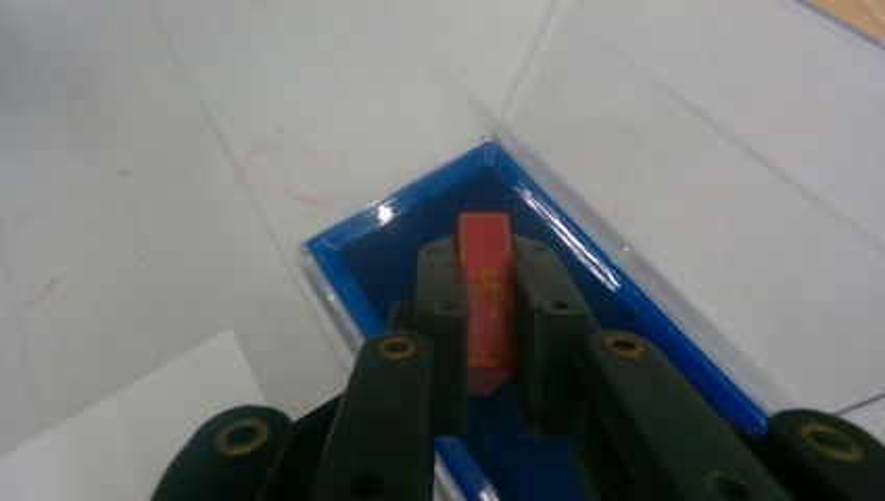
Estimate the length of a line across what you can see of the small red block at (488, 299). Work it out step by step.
Real size ≈ 3.9 cm
Edges: (482, 214), (495, 389)
Size in pixels = √((495 - 482)² + (389 - 214)²) = 175 px
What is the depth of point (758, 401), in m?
0.146
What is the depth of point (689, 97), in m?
0.212
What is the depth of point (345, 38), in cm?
23.4
